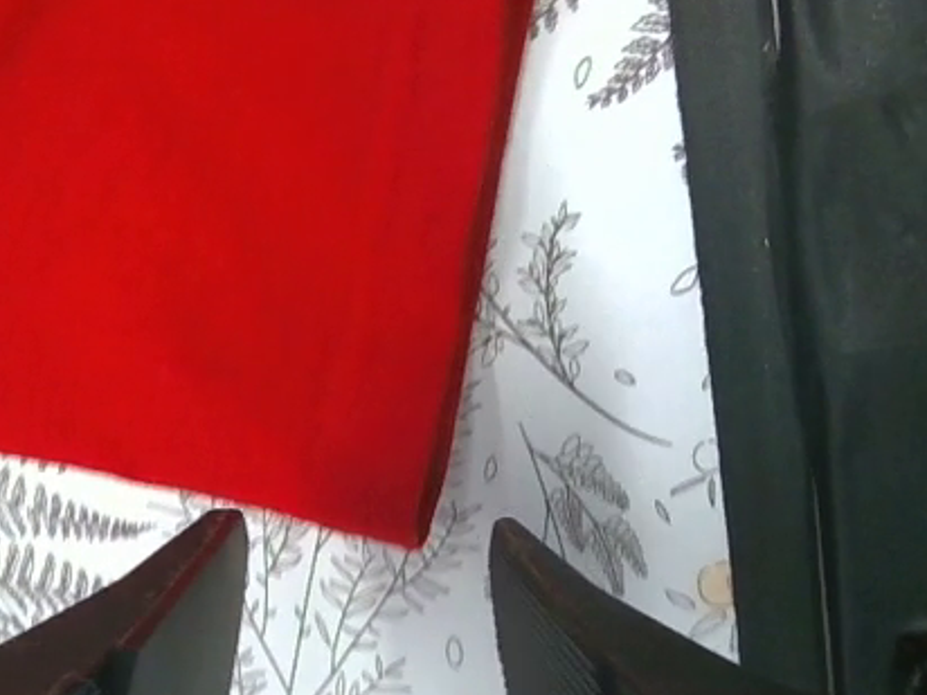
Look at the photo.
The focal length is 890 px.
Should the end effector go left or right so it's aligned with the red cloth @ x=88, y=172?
Left

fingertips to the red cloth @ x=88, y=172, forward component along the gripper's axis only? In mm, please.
73 mm

